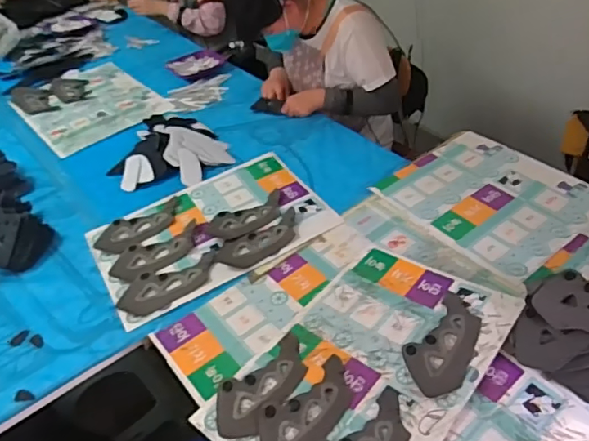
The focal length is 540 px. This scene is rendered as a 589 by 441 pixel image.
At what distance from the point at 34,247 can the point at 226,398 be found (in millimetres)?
725

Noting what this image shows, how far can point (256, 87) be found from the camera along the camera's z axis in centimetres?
200.5

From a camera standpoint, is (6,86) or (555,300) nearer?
(555,300)

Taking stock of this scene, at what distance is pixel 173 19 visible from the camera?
2.604 metres

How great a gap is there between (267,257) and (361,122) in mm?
892

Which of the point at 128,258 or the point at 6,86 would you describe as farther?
the point at 6,86

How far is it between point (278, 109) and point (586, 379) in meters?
1.297

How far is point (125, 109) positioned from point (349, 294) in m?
1.251

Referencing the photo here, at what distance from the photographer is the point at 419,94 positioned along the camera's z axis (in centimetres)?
210.3

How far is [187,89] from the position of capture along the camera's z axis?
2051mm

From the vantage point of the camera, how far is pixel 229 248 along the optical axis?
1349mm

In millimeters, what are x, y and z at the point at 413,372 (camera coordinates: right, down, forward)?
(219, 281, 980)

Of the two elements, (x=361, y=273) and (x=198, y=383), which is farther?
(x=361, y=273)

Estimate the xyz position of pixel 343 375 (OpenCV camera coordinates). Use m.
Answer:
(0.092, 0.291, 1.017)

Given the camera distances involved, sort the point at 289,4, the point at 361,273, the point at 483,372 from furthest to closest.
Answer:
the point at 289,4, the point at 361,273, the point at 483,372

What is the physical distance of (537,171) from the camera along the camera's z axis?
138.7 cm

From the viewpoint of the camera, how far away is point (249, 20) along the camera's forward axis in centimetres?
166.3

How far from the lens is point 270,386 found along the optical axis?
3.374ft

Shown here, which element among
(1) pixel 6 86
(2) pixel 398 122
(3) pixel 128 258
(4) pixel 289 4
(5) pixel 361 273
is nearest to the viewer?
(5) pixel 361 273

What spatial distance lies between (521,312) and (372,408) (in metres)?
0.335

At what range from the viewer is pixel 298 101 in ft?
6.078

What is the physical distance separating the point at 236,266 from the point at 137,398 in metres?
0.780

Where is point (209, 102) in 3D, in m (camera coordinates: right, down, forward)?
(-0.286, -0.409, 1.938)
